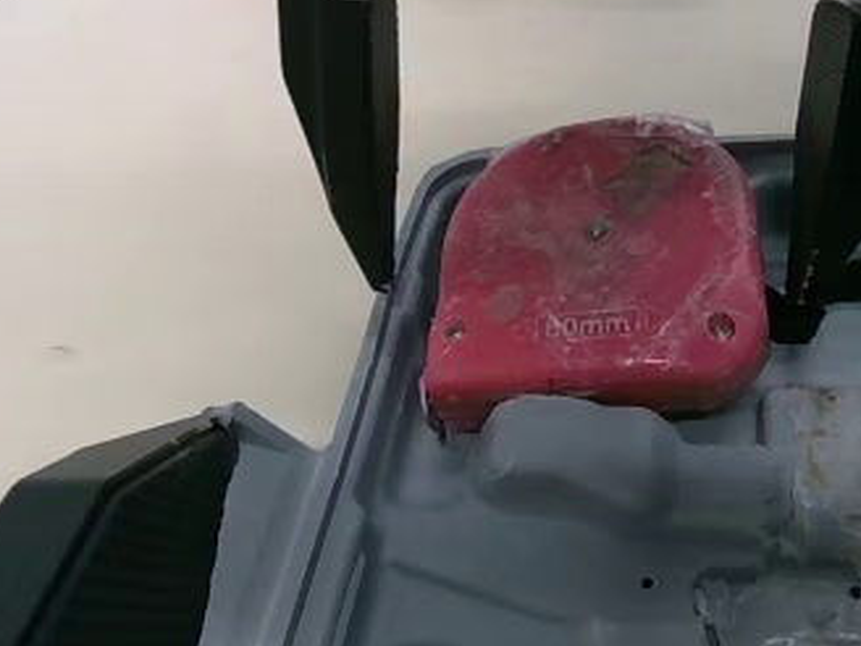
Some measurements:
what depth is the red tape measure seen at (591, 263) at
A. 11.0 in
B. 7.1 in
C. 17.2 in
B.
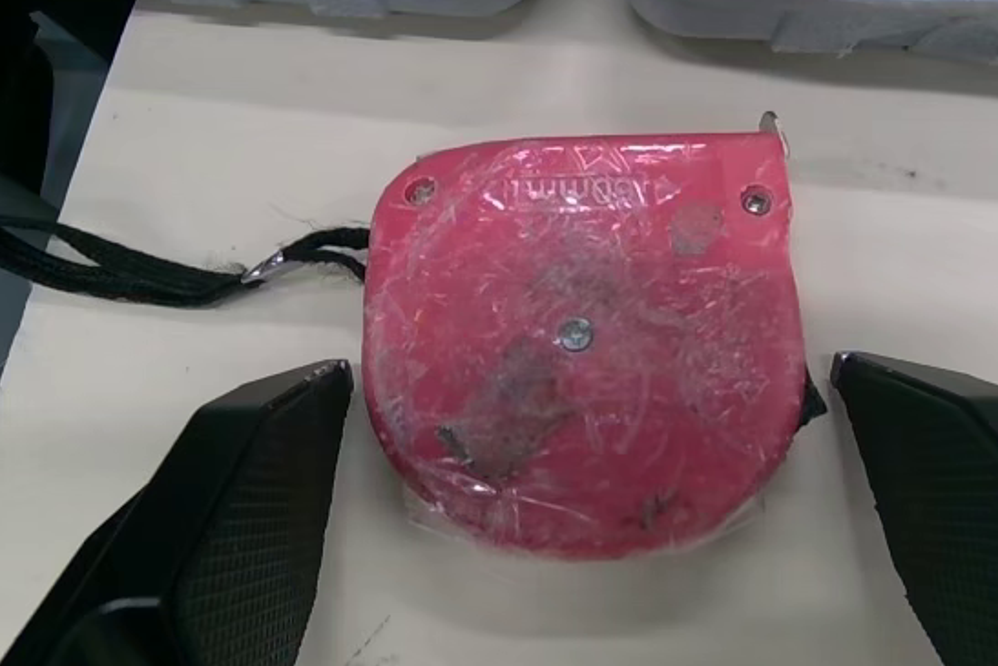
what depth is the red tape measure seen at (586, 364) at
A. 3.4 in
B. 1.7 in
A.
